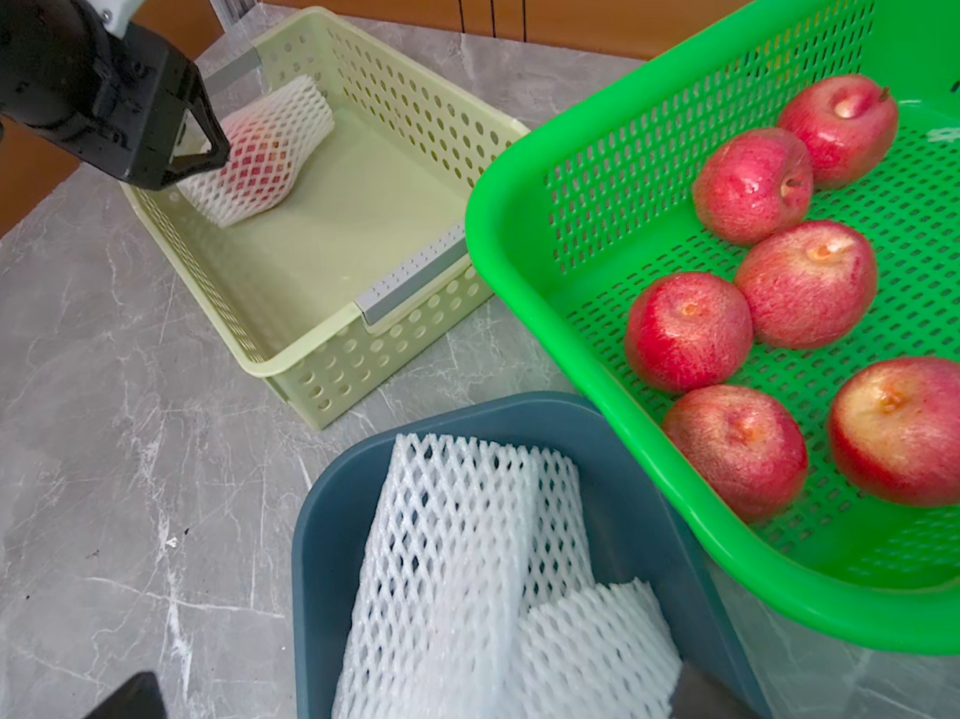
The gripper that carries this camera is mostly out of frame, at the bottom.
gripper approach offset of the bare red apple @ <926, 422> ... 0.13 m.
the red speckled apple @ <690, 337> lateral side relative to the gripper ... Right.
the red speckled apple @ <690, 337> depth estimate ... 0.26 m.
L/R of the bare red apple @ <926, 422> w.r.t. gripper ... Right.
